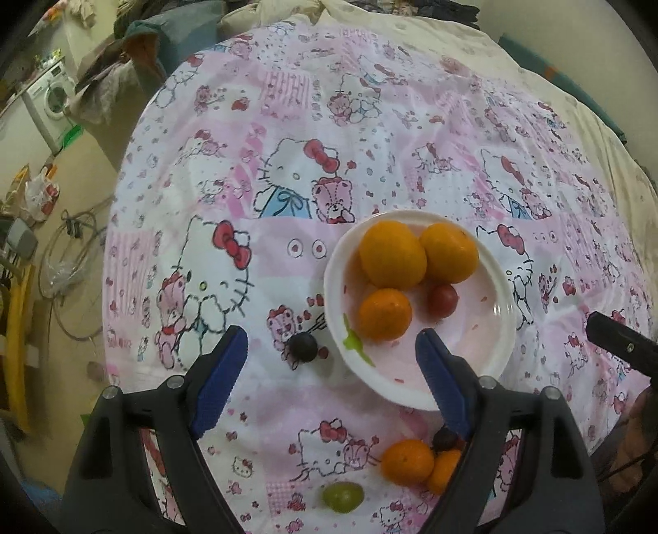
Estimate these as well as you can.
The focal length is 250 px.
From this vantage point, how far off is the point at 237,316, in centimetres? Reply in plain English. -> From the lens, the point at 237,316 is about 19 centimetres away.
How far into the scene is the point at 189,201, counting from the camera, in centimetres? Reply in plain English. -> Seen from the camera, the point at 189,201 lies at a depth of 22 centimetres.
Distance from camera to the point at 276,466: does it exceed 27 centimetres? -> no
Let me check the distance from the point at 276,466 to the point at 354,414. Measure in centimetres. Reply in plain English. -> The point at 276,466 and the point at 354,414 are 8 centimetres apart.
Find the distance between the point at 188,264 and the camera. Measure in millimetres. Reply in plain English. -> The point at 188,264 lies at roughly 197 millimetres from the camera.
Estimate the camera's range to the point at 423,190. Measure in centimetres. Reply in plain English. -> From the viewpoint of this photo, the point at 423,190 is 29 centimetres away.
